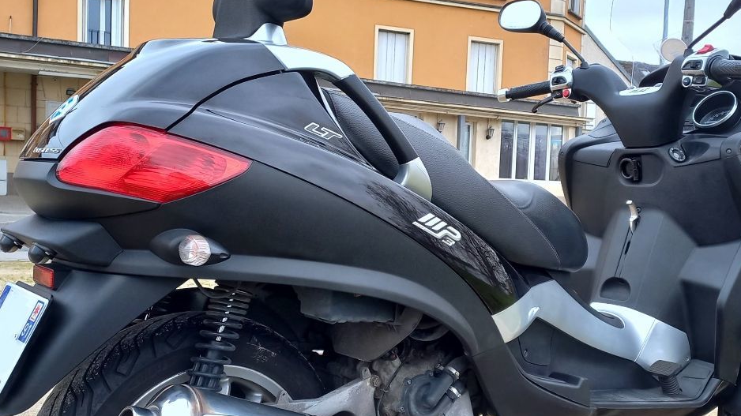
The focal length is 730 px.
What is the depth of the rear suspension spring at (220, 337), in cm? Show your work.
Edge pixels: (234, 286), (201, 389)
True size ≈ 16.0 cm
Size in the image = √((234 - 201)² + (389 - 286)²) = 108 px
Depth = focal length · true size / size in the image = 730 · 16.0 / 108 = 108.1 cm
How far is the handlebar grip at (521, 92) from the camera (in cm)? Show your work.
Edge pixels: (497, 97), (550, 87)
True size ≈ 15.1 cm
Size in the image = √((550 - 497)² + (97 - 87)²) = 54 px
Depth = focal length · true size / size in the image = 730 · 15.1 / 54 = 204.1 cm
